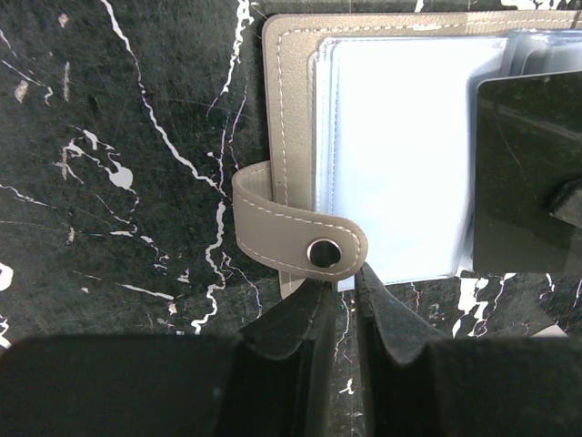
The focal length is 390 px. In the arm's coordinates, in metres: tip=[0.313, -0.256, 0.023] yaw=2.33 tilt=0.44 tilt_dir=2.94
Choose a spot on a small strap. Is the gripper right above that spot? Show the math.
Small strap: pixel (278, 229)
Spot straight below the gripper: (337, 256)
Offset right in the image ≈ -0.025 m
Offset up in the image ≈ 0.036 m
Image right, in the arm's axes = (cos(yaw), sin(yaw)) = (cos(2.33), sin(2.33)) = (-0.688, 0.725)
Image up, in the arm's axes = (-sin(yaw), cos(yaw)) = (-0.725, -0.688)
Move = offset right * image right + offset up * image up = -0.025 * (-0.688, 0.725) + 0.036 * (-0.725, -0.688) = (-0.009, -0.043) m
Goal = tip + move = (0.313, -0.256) + (-0.009, -0.043) = (0.304, -0.299) m
Distance to move = sqrt((-0.009)^2 + (-0.043)^2) = 0.044 m
Lined up (within 0.02 m)? 0.044 >= 0.02, so no
